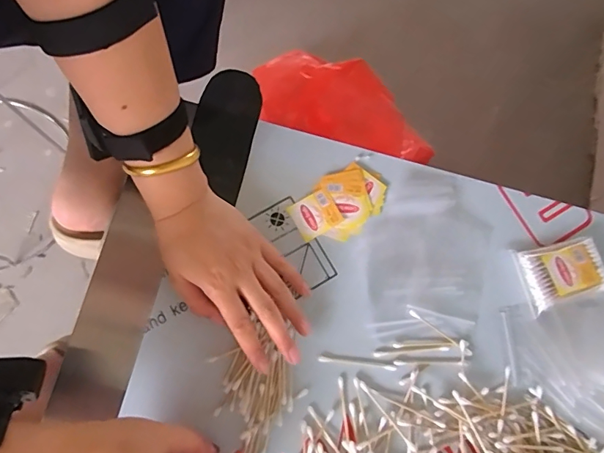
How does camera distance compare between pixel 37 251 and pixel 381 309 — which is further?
pixel 37 251

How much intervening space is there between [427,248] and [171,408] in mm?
279

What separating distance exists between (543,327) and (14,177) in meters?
0.91

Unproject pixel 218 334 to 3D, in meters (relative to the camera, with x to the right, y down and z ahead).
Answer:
(-0.077, 0.099, 0.410)

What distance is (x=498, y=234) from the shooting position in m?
0.47

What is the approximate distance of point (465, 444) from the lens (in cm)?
42.3

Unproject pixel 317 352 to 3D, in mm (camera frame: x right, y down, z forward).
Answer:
(13, 116, 422)

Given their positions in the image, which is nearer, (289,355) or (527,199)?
(289,355)

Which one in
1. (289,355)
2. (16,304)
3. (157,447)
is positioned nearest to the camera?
(157,447)

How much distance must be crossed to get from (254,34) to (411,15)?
21.19 inches

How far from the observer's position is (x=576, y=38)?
114.2 cm

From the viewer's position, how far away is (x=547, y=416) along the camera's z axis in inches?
17.22

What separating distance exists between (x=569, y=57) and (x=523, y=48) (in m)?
0.10

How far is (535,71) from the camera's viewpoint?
1135 millimetres

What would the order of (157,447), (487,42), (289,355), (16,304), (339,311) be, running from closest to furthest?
(157,447), (289,355), (339,311), (16,304), (487,42)

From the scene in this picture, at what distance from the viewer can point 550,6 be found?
1.14m

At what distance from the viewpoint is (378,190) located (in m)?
0.46

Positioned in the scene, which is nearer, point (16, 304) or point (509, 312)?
point (509, 312)

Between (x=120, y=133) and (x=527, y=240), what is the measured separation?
400 millimetres

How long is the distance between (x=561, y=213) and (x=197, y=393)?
1.327 feet

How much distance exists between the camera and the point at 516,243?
47.4 centimetres

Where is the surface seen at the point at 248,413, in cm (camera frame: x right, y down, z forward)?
(-4.8, 16.5, 39.8)

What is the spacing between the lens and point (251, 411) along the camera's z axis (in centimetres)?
39.8
